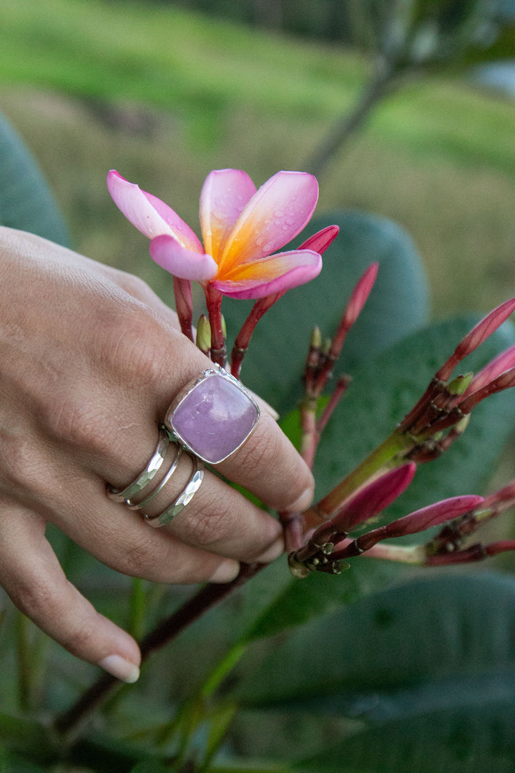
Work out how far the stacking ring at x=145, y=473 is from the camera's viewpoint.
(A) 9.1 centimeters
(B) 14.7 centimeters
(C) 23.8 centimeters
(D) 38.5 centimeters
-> C
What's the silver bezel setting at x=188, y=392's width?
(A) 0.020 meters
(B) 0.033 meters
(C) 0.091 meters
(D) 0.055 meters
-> A
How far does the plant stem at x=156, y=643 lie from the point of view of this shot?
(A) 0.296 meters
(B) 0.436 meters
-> A
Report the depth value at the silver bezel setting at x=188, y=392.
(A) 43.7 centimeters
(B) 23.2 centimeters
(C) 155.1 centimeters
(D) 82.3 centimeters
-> B
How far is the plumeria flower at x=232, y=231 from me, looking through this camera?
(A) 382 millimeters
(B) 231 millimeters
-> B
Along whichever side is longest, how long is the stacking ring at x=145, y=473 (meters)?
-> 0.020 meters
